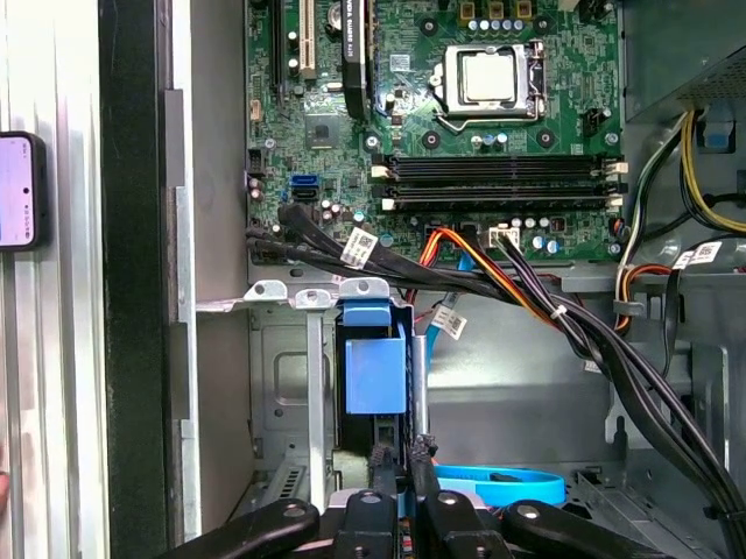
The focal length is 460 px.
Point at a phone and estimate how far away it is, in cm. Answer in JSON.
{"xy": [19, 193], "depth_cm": 30.3}
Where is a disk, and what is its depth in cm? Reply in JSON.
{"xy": [375, 370], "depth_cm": 16.1}
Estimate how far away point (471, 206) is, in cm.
28.7
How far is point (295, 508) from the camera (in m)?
0.106
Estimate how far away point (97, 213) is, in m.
0.317
